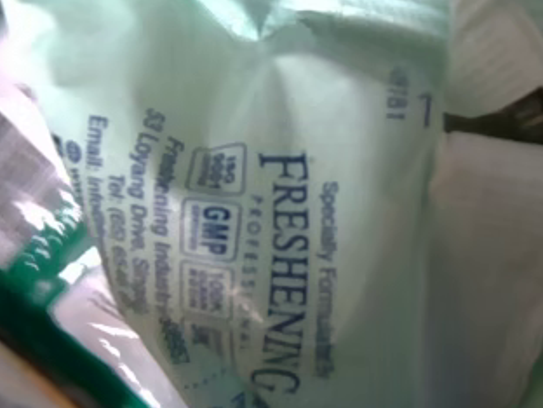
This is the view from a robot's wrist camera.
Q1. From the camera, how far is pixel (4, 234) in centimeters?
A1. 20.5cm

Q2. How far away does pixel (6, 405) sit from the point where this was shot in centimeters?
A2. 19.9cm

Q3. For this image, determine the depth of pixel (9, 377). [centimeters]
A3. 20.4cm

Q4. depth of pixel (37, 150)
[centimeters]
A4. 19.3cm

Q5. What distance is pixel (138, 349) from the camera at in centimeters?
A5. 21.0cm

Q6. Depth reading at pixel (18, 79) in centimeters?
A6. 18.7cm

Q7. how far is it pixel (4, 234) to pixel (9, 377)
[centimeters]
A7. 4.7cm

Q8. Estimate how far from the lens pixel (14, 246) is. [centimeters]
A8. 20.6cm

